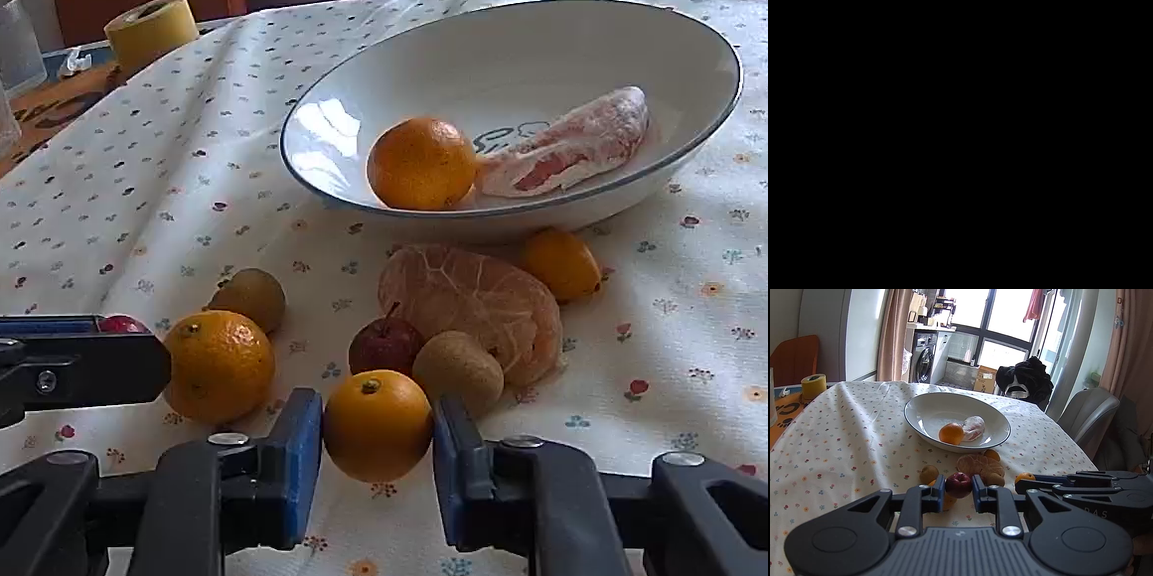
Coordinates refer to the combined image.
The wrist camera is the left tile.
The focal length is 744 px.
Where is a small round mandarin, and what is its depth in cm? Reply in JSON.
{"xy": [379, 426], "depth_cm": 12.9}
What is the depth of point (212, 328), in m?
0.239
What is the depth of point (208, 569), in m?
0.065
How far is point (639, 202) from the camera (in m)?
0.264
